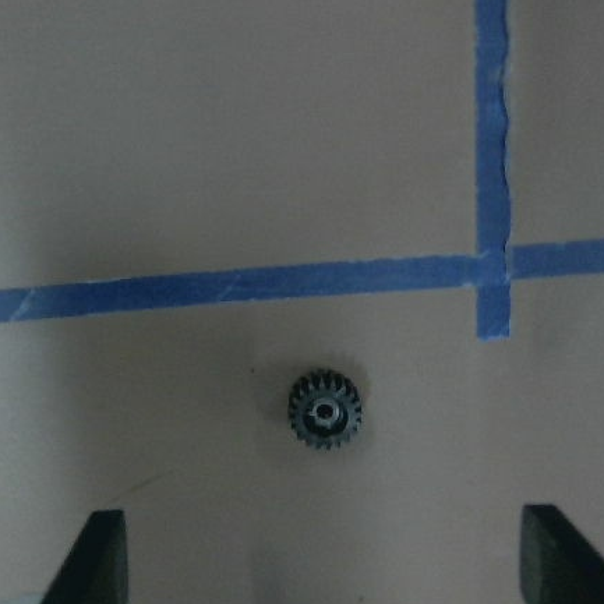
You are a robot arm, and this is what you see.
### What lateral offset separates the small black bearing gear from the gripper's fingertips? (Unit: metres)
right: 0.004 metres

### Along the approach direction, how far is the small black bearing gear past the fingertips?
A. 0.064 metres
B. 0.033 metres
B. 0.033 metres

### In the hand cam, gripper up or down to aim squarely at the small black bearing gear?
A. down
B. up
B. up

